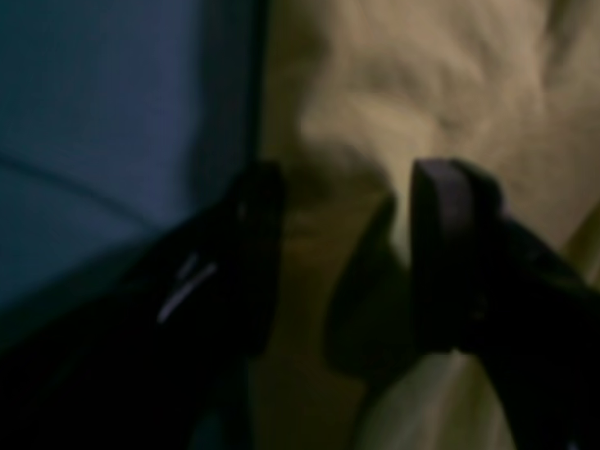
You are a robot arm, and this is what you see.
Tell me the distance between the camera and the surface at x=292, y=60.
Roughly 12.3 cm.
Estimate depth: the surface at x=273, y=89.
Roughly 12.4 cm.
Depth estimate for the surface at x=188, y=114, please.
Roughly 12.6 cm.
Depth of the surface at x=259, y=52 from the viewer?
Roughly 12.8 cm.
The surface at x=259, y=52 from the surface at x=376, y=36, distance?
Roughly 3.3 cm.
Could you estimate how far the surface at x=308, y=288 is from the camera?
Roughly 12.6 cm.
